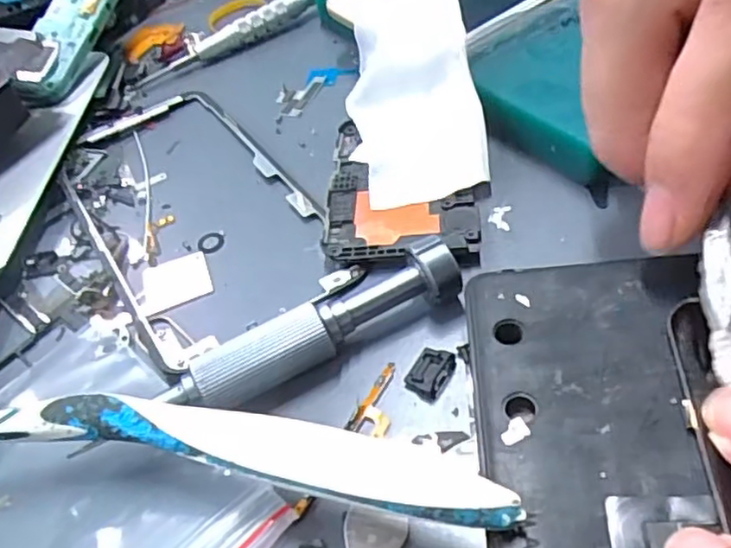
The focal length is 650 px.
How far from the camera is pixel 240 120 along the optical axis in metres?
0.26

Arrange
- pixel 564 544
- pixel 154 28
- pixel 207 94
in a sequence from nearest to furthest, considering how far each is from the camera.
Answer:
1. pixel 564 544
2. pixel 207 94
3. pixel 154 28

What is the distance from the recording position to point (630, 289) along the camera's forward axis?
0.15 m

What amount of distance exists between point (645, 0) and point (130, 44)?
261 millimetres

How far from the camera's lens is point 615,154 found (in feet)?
0.50

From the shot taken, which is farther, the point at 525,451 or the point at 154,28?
the point at 154,28

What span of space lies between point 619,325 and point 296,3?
0.729ft

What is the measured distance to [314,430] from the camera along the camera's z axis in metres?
0.14

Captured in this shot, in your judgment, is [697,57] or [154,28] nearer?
[697,57]

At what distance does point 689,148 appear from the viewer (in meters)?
0.13

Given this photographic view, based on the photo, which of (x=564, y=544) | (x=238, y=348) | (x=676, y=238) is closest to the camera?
(x=564, y=544)

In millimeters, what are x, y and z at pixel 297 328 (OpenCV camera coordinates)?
(-18, 14, 169)

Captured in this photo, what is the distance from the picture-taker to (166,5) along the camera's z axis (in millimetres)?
345

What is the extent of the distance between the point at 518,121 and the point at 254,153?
95 millimetres

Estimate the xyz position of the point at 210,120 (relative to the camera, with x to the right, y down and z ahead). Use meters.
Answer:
(-0.063, -0.062, 0.264)

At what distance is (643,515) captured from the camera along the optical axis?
12.0cm

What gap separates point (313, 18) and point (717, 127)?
0.22 meters

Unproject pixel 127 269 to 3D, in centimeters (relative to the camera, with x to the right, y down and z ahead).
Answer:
(-7.8, -0.2, 21.3)

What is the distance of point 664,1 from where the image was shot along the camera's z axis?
136 mm

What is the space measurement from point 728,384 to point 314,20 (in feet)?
0.81

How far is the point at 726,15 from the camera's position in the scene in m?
0.12

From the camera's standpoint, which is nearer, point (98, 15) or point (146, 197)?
point (146, 197)

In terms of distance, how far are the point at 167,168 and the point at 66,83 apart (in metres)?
0.07
